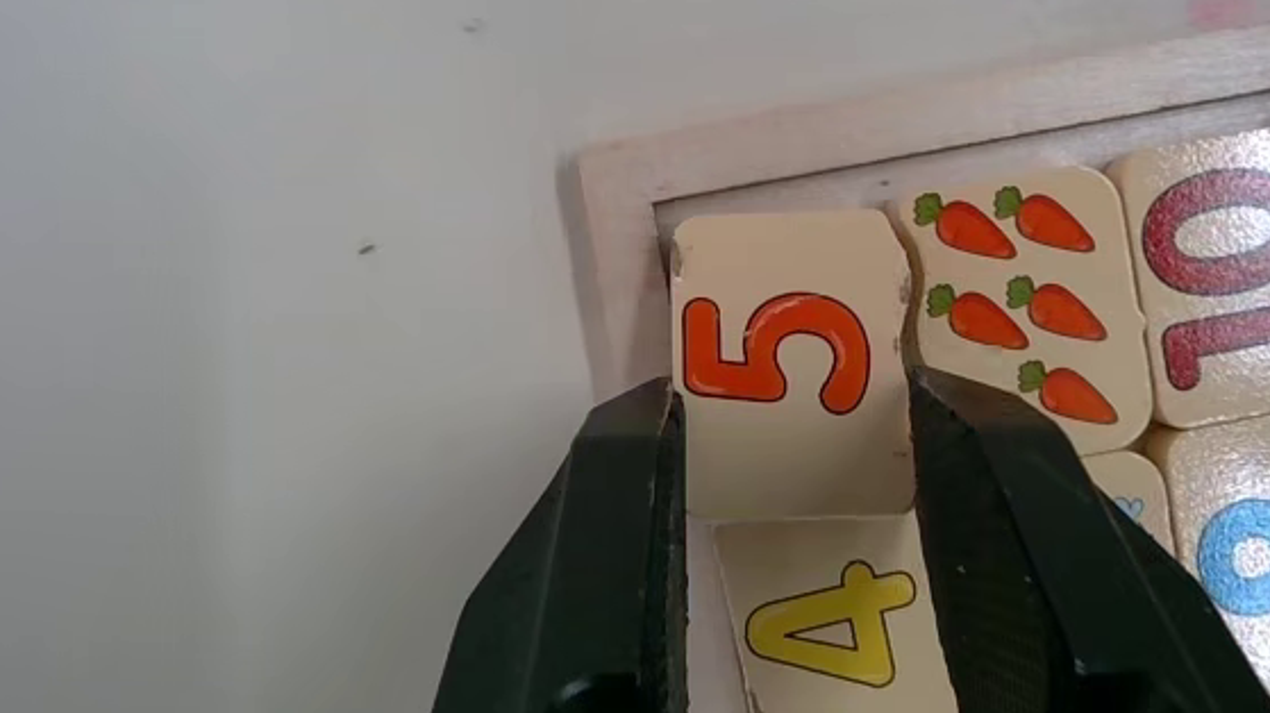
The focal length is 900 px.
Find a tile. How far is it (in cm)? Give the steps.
Location: (1248, 307)
Endpoints: (1215, 139), (1266, 411)
Size in pixels = √((1266 - 1215)² + (411 - 139)²) = 277 px
True size ≈ 3.5 cm
Distance = focal length × true size / size in pixels = 900 × 3.5 / 277 = 11.4 cm
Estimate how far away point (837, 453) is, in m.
0.10
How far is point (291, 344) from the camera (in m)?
0.11
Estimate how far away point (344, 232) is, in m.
0.11
